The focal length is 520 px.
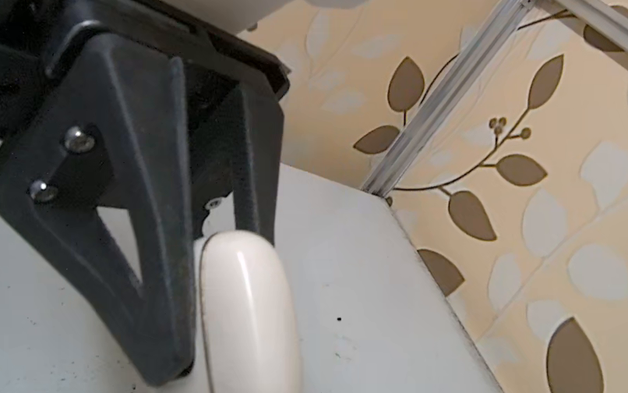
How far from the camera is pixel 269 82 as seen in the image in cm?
20.6

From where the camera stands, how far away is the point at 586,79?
707mm

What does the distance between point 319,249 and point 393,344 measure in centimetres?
14.0

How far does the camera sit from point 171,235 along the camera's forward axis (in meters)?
0.135

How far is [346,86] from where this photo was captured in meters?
0.814

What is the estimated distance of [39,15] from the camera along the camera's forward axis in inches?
5.74

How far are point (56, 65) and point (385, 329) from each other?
52.9 cm

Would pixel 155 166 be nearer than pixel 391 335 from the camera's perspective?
Yes

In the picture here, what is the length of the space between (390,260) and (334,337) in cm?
23.4

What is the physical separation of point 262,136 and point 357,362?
41.2 cm

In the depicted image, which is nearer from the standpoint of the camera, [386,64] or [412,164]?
[386,64]

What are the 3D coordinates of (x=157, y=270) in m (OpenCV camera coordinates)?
(-0.038, 0.017, 0.133)

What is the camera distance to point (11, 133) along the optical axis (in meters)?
0.163

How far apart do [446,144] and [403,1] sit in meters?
0.238

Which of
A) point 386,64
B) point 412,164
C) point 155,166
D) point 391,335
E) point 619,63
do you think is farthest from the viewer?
point 412,164

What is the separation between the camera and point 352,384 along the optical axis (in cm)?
51.0

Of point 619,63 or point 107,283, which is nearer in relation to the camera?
point 107,283

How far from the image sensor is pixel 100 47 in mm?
136

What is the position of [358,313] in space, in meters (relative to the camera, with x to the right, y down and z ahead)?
(0.054, 0.125, 0.605)

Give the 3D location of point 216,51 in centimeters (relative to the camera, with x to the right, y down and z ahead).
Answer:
(-3.0, -4.4, 17.2)

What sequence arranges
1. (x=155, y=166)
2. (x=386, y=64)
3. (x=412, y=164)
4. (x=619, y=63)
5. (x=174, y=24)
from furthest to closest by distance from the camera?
(x=412, y=164) → (x=386, y=64) → (x=619, y=63) → (x=174, y=24) → (x=155, y=166)

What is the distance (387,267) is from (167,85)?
2.031 feet

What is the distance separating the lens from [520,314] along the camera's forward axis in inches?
27.80
